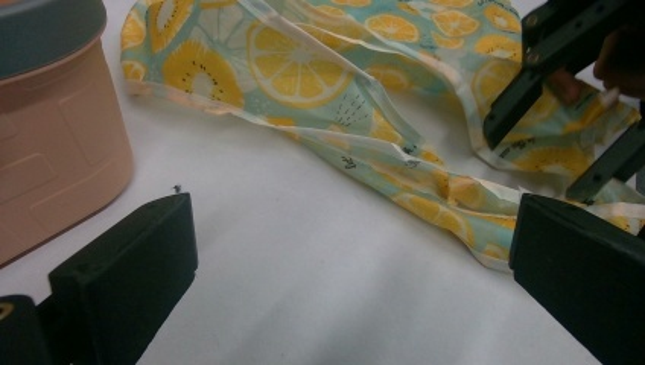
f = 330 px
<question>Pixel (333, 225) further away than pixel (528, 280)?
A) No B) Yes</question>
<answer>B</answer>
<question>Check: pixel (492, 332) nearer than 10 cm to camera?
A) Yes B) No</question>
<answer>B</answer>
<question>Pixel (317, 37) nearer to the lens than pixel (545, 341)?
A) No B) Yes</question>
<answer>A</answer>
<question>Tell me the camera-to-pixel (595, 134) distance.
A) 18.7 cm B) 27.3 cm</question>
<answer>A</answer>
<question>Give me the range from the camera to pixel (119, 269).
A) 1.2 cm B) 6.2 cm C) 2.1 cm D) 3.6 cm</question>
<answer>B</answer>
